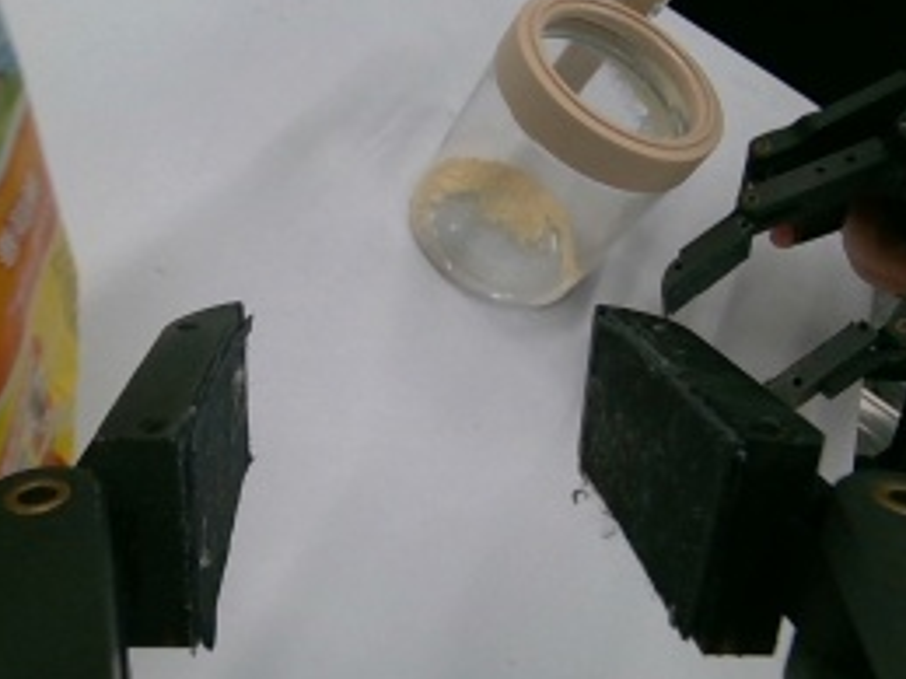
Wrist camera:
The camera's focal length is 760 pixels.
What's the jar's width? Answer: About 7.3 cm
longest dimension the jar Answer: About 11.6 cm
